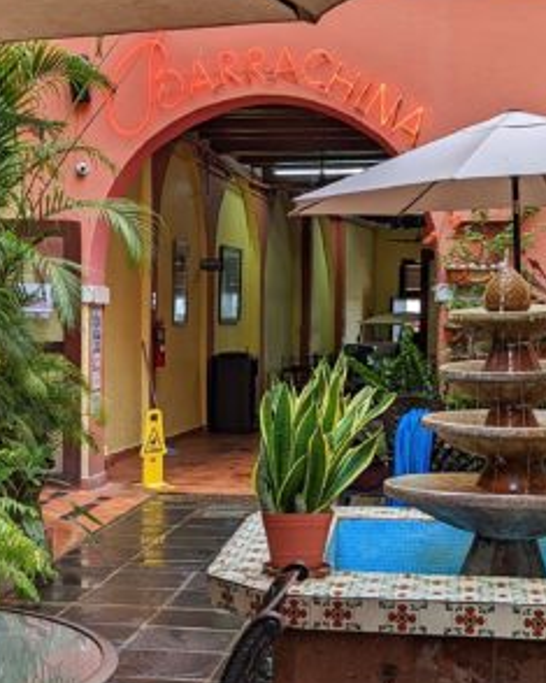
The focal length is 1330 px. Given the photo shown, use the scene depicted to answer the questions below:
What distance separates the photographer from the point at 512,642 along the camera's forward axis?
12.7 ft

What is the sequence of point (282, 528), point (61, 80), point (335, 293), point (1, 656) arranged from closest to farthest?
point (1, 656) → point (282, 528) → point (61, 80) → point (335, 293)

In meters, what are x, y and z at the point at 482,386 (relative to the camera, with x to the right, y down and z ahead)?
(0.74, 0.16, 4.77)

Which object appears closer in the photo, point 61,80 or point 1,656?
point 1,656

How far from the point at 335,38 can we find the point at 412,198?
232 centimetres

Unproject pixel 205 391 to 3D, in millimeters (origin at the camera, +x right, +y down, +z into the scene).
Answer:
(-728, 540, 14398)

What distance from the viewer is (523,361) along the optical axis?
188 inches

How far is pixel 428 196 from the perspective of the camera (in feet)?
23.9

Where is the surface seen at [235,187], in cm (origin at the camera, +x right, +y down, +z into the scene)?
(-43, -174, 1529)

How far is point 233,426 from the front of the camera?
14340mm

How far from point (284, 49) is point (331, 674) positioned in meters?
5.92

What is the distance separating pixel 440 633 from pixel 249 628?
6.18 feet

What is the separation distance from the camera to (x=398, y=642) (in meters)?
3.92

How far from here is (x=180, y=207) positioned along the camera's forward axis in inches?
513

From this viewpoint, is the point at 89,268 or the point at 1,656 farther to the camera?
the point at 89,268

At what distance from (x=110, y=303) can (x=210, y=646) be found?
5.98 metres

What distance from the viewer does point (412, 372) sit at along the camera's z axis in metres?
8.78

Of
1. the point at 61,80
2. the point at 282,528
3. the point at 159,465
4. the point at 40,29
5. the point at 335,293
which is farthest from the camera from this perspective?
the point at 335,293

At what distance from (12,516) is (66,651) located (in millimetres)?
3698

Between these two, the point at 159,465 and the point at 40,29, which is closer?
the point at 40,29

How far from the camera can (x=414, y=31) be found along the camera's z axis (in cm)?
893

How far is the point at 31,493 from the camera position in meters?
6.30

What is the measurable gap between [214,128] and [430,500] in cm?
876
